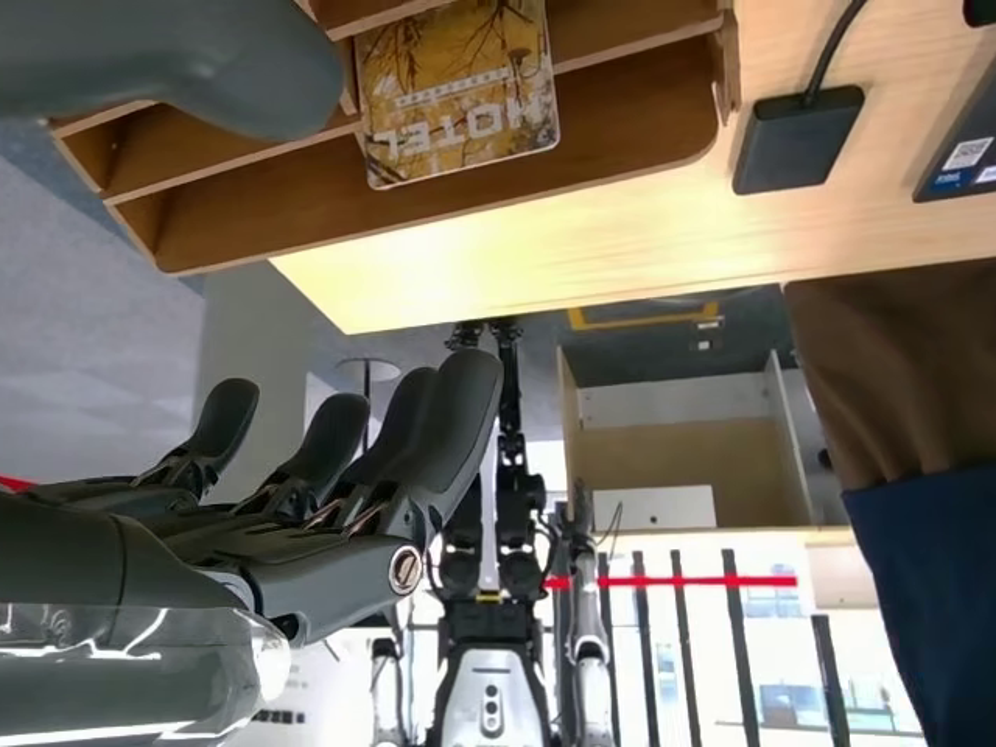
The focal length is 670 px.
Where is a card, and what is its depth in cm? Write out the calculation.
Location: (458, 86)
Opposite edges: (361, 109), (551, 63)
Size in pixels = √((551 - 361)² + (109 - 63)²) = 195 px
Physical size ≈ 5.1 cm
Distance from the camera = focal length · physical size / size in pixels = 670 · 5.1 / 195 = 17.5 cm
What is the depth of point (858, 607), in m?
2.060
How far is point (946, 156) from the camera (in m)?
0.352
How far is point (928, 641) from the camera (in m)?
0.512
